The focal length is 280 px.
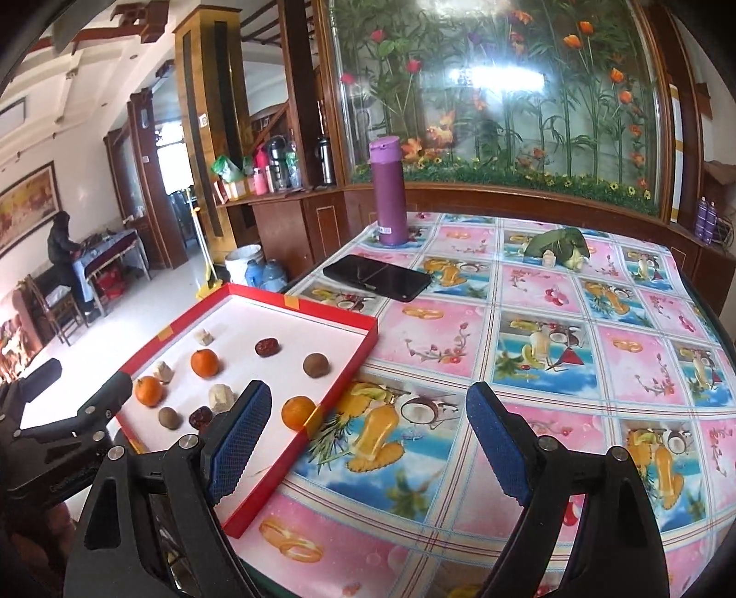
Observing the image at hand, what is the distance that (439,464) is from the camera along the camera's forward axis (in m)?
0.192

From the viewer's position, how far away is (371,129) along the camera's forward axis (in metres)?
1.327

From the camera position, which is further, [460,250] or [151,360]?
[460,250]

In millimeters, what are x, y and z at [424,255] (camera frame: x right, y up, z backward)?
(110, 97, -517)

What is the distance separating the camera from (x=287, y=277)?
1.834 m

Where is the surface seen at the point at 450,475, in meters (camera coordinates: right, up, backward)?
(0.064, -0.128, -0.181)

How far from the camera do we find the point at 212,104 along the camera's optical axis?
1473 millimetres

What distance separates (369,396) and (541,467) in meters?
0.211

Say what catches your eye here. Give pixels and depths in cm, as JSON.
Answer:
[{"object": "worktop", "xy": [528, 295], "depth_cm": 37.0}]

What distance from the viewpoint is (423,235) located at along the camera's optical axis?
61.2 cm

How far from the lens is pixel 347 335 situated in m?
0.336

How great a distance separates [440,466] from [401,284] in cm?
27.4

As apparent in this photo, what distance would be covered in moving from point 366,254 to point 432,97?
1104 millimetres

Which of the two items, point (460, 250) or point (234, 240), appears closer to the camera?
point (460, 250)

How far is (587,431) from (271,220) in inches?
70.32

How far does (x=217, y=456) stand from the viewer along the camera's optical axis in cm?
6.5

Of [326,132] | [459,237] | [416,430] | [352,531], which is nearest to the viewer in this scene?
[352,531]

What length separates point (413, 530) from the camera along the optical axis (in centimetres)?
14.7
